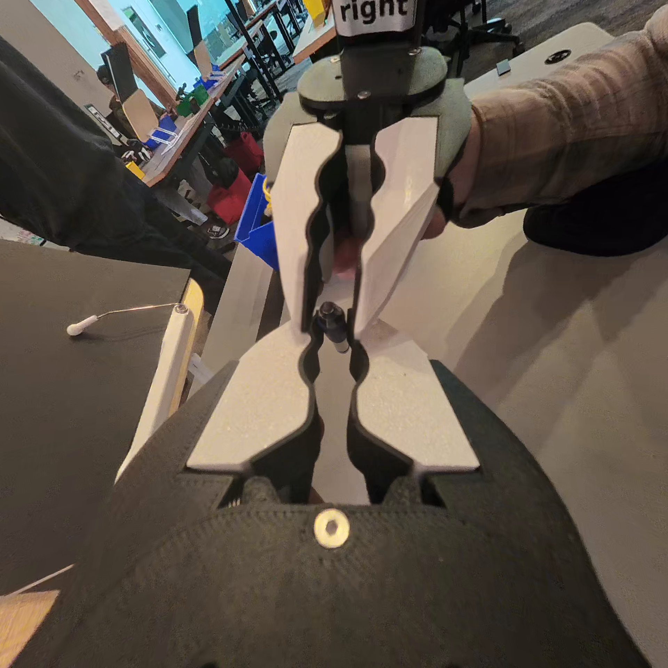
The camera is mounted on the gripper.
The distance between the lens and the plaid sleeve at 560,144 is 22 centimeters.
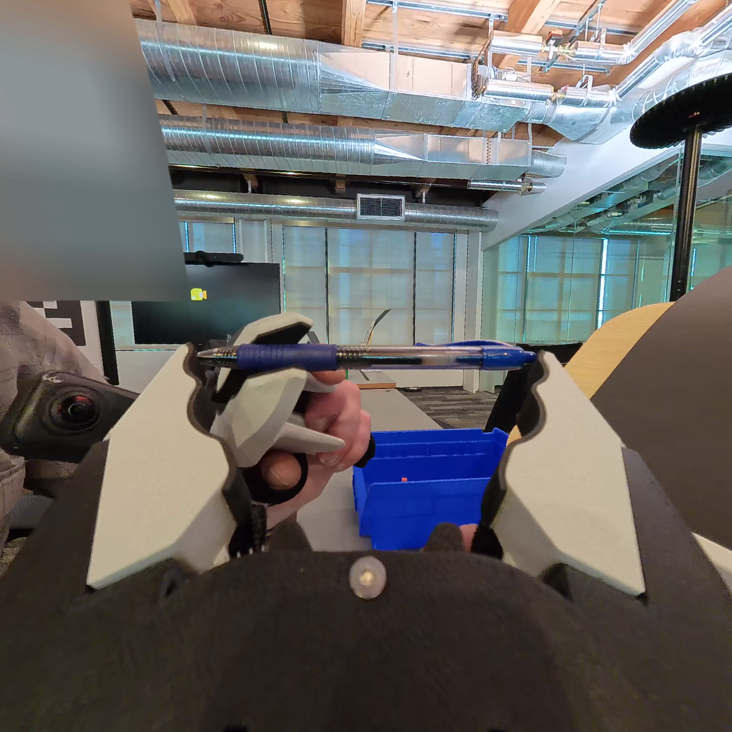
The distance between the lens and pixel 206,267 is 359 centimeters.
